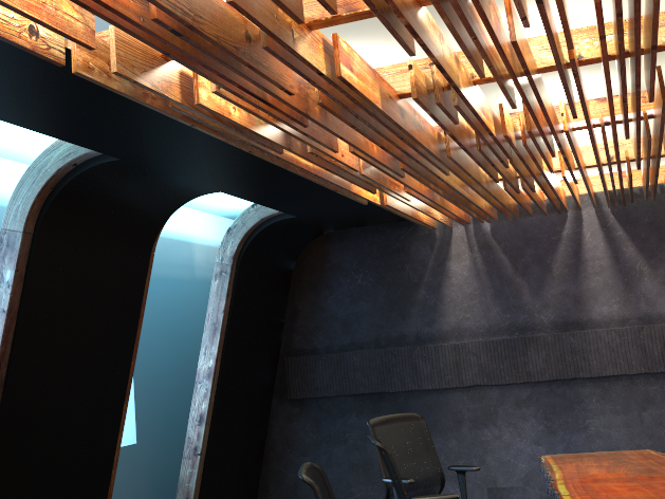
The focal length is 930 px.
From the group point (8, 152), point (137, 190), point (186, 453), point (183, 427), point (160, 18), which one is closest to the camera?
point (160, 18)

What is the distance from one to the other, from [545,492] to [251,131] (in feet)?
19.8

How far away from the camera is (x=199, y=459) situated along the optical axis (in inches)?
350

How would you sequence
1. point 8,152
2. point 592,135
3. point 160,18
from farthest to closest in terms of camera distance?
point 8,152 > point 592,135 > point 160,18

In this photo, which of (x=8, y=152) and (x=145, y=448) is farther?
(x=145, y=448)

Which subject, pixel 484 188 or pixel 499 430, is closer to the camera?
pixel 484 188

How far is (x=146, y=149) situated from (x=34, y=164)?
0.82 meters

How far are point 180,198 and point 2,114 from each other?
8.76ft

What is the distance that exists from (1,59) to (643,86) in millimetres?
5309

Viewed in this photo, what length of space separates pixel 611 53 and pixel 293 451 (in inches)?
263

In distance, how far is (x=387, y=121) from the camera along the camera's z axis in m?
5.10

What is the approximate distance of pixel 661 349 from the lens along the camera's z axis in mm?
9300

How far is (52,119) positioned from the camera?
4.71 meters

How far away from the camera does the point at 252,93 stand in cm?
416

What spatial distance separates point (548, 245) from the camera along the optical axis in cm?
969

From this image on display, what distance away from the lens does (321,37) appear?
4.07 meters

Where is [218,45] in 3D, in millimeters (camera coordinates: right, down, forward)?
(-437, -780, 3485)

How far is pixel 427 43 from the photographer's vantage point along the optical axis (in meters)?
3.79

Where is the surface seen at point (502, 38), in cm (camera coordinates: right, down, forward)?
(74, -91, 400)

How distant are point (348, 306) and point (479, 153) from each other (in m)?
4.13

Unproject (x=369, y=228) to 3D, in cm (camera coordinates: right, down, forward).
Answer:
(40, -23, 1028)

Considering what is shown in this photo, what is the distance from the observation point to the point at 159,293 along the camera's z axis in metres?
9.97

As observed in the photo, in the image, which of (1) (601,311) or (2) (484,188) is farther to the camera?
(1) (601,311)
